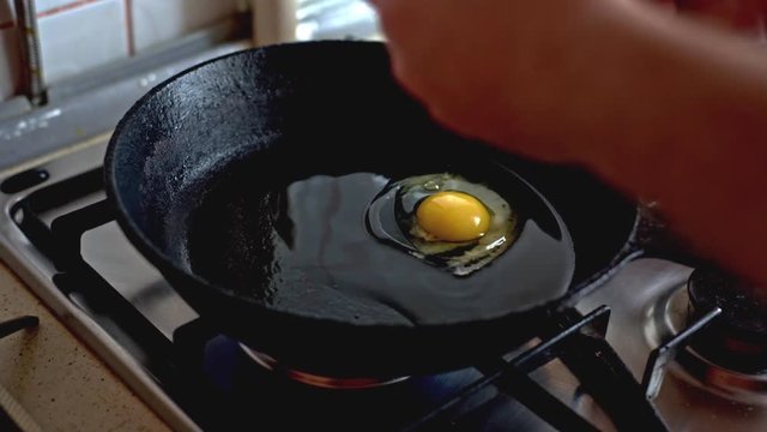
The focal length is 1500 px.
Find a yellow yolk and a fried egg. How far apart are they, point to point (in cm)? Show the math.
Yellow yolk: at (453, 216), depth ≈ 74.7 cm
Fried egg: at (447, 221), depth ≈ 74.5 cm
Gap across the image ≈ 0.4 cm
Depth gap = 74.7 - 74.5 = 0.2 cm
Straight-line distance = √(gap across the image² + depth gap²) = √(0.4² + 0.2²) = 0.4 cm
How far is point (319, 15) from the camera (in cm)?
98.6
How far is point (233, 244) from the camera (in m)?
0.736
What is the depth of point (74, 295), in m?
0.727
